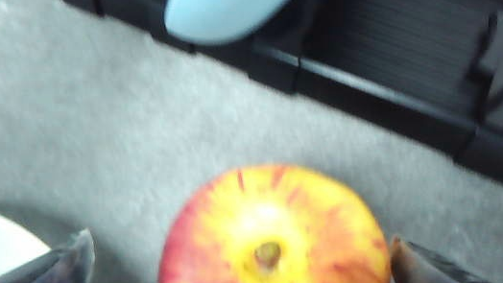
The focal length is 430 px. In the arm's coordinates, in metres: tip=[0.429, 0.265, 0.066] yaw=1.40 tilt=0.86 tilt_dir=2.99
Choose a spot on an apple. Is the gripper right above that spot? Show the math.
Apple: at (275, 274)
Going straight down, the gripper lands at: (243, 247)
Error right in the picture ≈ 0.009 m
Error up in the picture ≈ -0.012 m
Picture right, in the arm's axes = (cos(yaw), sin(yaw)) = (cos(1.40), sin(1.40)) = (0.170, 0.985)
Picture up, in the arm's axes = (-sin(yaw), cos(yaw)) = (-0.985, 0.170)
Move = error right × picture right + error up × picture up = 0.009 × (0.170, 0.985) + (-0.012) × (-0.985, 0.170) = (0.013, 0.007) m
Goal = tip + move = (0.429, 0.265) + (0.013, 0.007) = (0.442, 0.272) m
Distance to move = √(0.013² + 0.007²) = 0.015 m
Lined up (within 0.02 m)? 0.015 < 0.02, so yes
